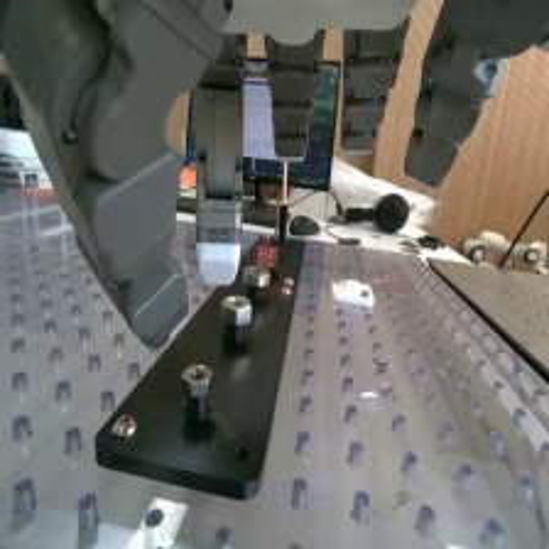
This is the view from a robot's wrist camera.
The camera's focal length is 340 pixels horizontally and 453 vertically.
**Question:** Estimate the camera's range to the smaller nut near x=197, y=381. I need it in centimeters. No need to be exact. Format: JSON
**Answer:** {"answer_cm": 15}

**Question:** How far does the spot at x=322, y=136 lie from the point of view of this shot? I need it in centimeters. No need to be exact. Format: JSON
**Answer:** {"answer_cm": 113}

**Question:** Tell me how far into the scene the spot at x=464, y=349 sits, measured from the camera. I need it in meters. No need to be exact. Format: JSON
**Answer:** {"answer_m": 0.26}

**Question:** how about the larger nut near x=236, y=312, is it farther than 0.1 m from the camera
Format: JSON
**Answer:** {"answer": true}

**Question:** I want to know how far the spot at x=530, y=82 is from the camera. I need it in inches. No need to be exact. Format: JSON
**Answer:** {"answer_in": 98}

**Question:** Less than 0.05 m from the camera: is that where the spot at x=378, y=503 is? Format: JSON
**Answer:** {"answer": false}

